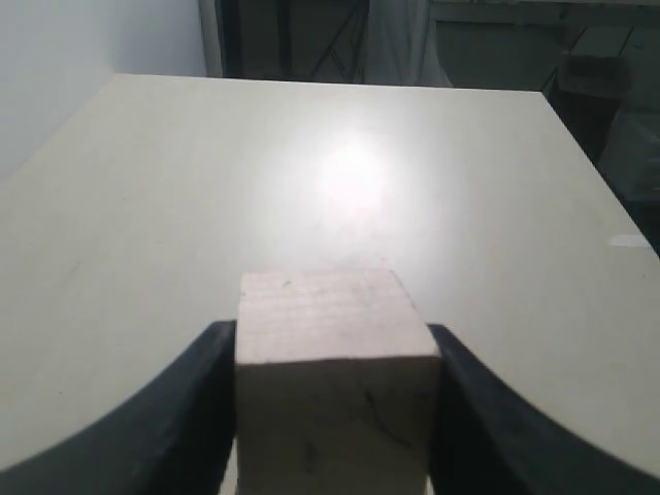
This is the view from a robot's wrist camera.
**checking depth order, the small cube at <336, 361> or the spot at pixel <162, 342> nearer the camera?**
The small cube at <336, 361> is nearer.

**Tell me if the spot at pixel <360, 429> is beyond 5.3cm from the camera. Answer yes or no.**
yes

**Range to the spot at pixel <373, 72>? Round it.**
230cm or so.

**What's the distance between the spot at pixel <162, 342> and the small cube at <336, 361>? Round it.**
I'd say 34cm.

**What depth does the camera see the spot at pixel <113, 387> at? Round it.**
About 37cm.

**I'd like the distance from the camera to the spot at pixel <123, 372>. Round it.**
Around 38cm.

